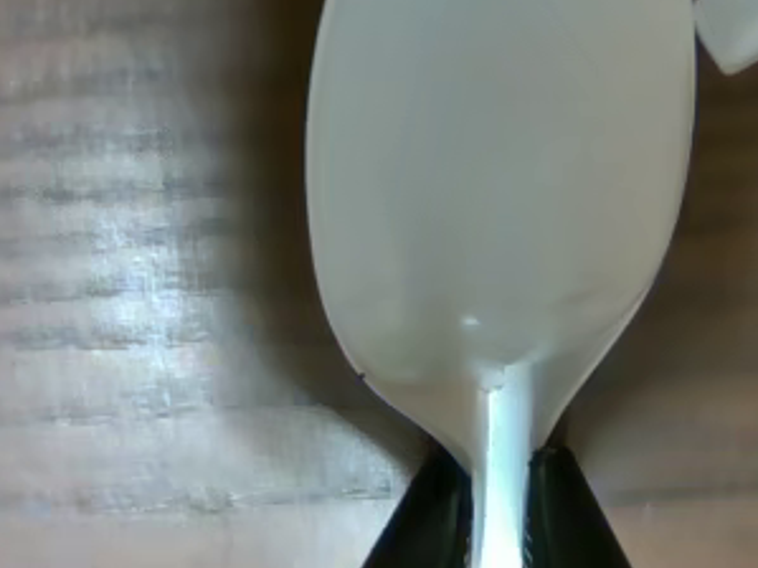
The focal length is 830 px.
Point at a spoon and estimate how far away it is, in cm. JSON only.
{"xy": [500, 125], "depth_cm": 7.6}
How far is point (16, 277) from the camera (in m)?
0.083
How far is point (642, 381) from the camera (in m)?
0.092
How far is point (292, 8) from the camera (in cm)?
7.4
